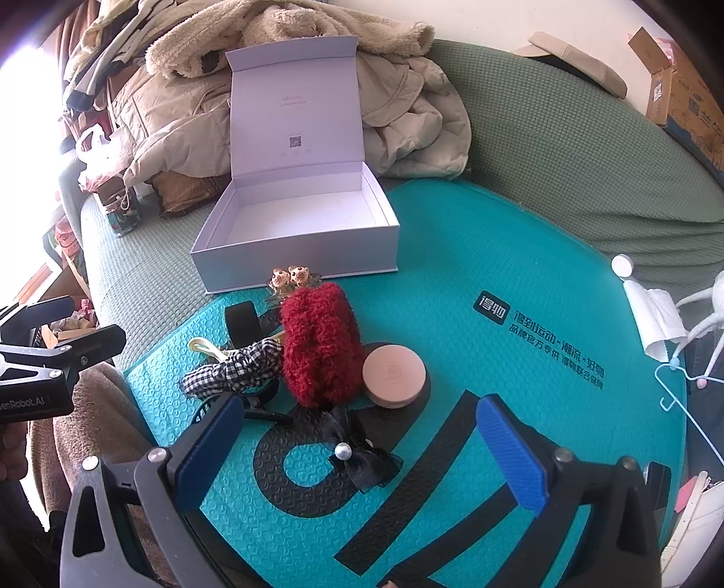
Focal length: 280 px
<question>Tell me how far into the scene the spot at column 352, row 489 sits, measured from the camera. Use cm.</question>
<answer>roughly 17.2 centimeters</answer>
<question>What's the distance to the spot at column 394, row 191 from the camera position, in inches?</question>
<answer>roughly 17.9 inches</answer>
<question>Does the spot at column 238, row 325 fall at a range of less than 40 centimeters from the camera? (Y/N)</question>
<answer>Y</answer>
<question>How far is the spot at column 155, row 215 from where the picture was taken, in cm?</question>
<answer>roughly 43.3 centimeters</answer>
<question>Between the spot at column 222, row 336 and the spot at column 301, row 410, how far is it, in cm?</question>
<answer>roughly 11.2 centimeters</answer>
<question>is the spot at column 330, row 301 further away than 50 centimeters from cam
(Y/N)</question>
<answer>N</answer>
